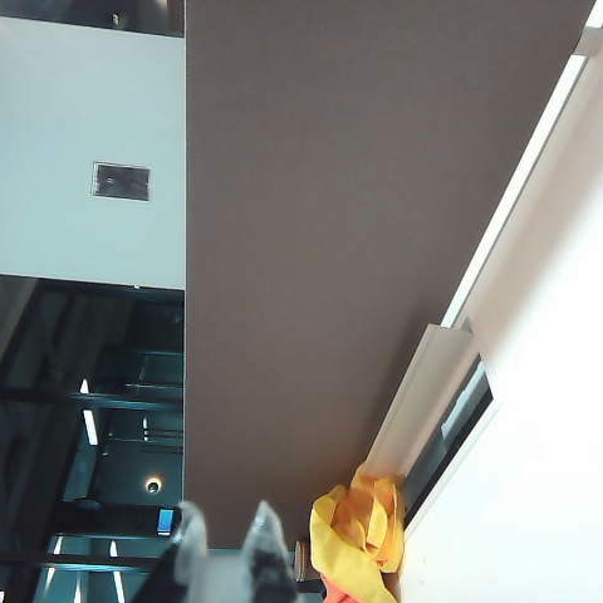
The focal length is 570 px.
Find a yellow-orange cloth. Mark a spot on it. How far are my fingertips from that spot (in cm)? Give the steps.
Where the fingertips would meet: pixel (230, 522), depth ≈ 9.6 cm
Yellow-orange cloth: pixel (356, 521), depth ≈ 93.7 cm
Ahead = object depth − fingertip depth = 93.7 − 9.6 = 84.1 cm
Right of the fingertips ≈ 12.8 cm
Down from the fingertips ≈ 32.6 cm
Distance = √(ahead² + right² + down²) = √(84.1² + 12.8² + 32.6²) = 91.1 cm
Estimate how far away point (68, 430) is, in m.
5.493
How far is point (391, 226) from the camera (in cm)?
59.9
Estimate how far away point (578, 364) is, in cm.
47.3
